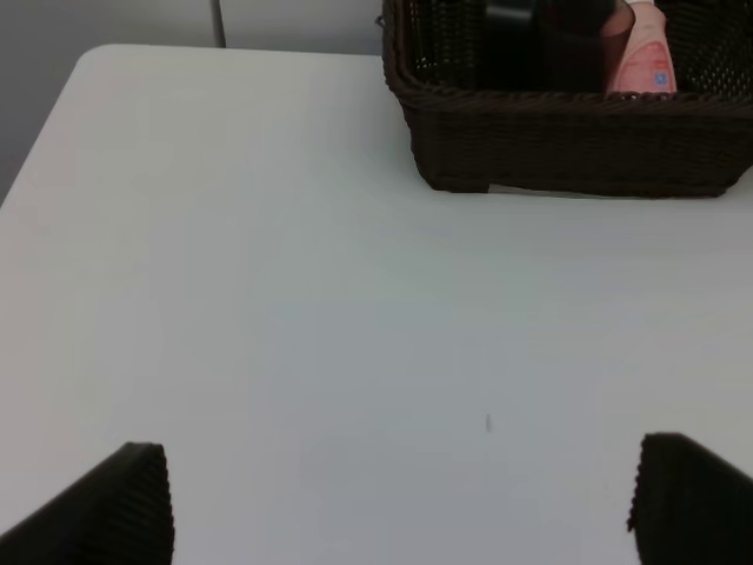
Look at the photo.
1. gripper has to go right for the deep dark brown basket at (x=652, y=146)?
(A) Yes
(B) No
A
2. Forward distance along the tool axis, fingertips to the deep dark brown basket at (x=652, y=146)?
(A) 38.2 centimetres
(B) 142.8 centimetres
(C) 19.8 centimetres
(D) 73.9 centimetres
A
